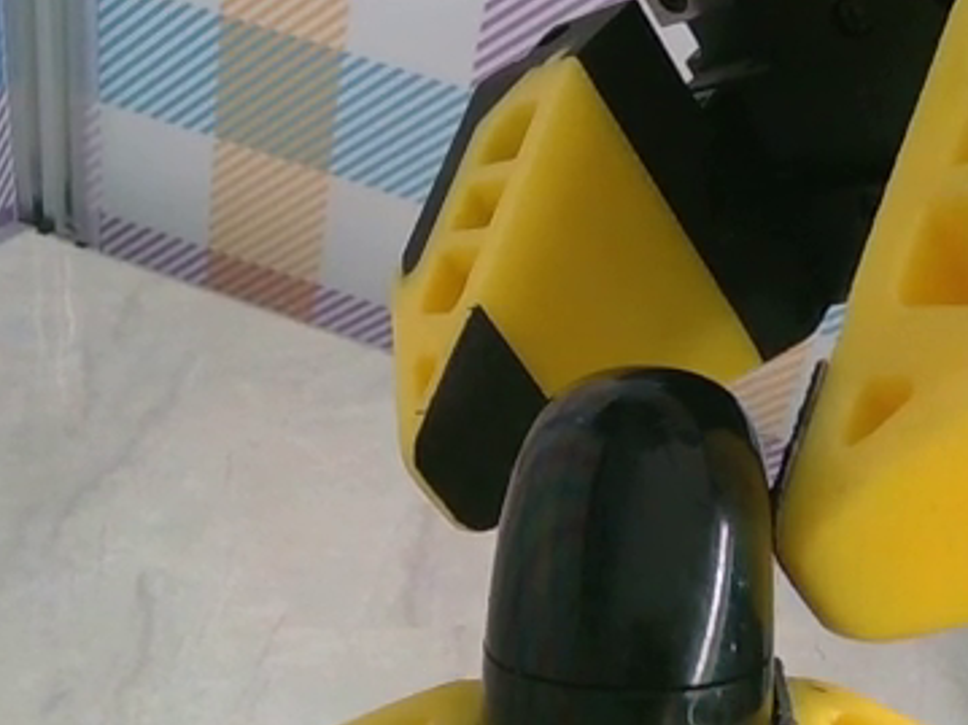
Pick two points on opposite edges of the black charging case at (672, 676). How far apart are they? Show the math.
True size ≈ 2.0 cm
Endpoints: (482, 673), (776, 679)
Size in the image = √((776 − 482)² + (679 − 673)²) = 294 px
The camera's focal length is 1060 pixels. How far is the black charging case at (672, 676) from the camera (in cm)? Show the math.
Depth = focal length × true size ÷ size in the image = 1060 × 2.0 ÷ 294 = 7.2 cm
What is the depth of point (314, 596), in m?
0.51
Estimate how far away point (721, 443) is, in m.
0.08
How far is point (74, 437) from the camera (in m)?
0.56
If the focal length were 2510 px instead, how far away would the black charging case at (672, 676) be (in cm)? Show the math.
Depth = focal length × true size ÷ size in the image = 2510 × 2.0 ÷ 294 = 17.1 cm
